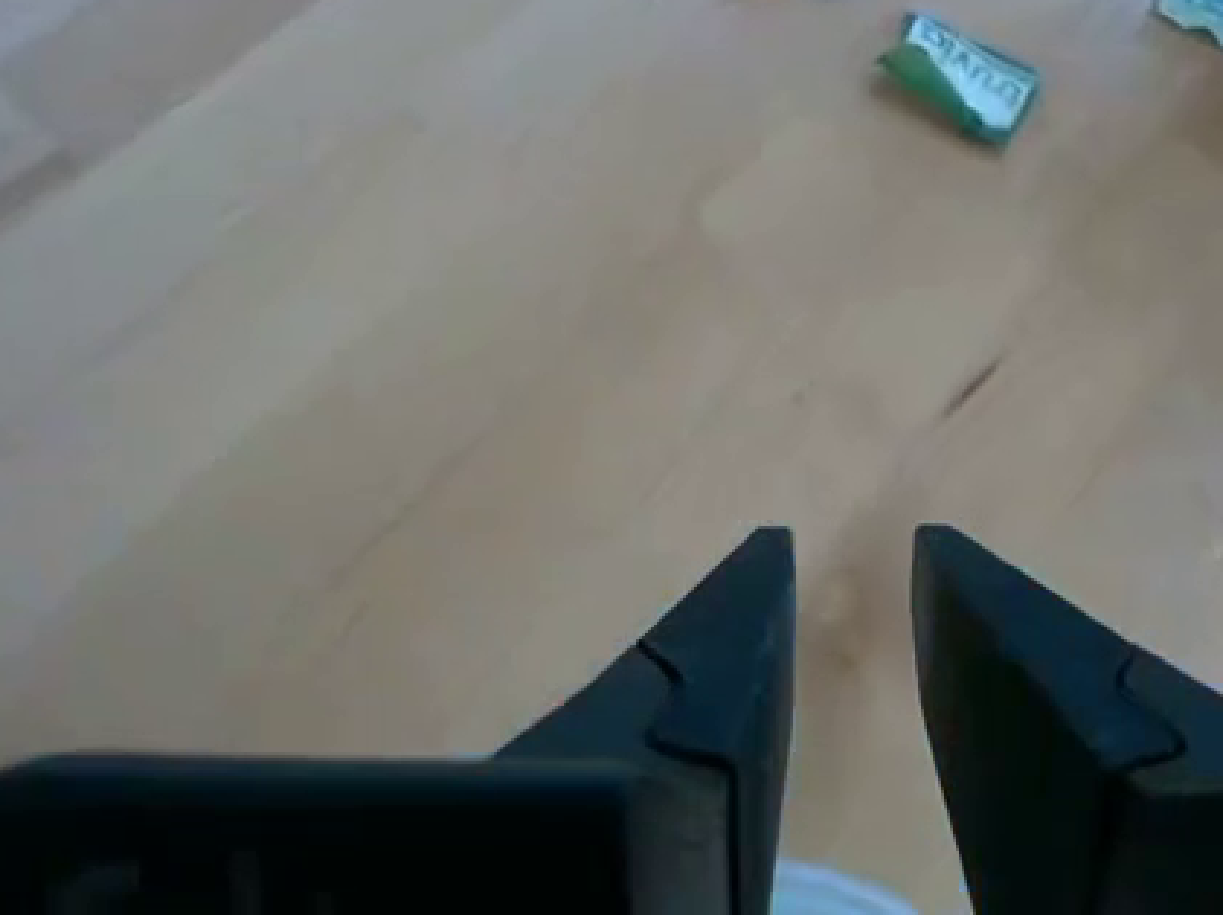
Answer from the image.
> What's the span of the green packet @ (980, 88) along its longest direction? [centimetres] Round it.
I'd say 5 cm.
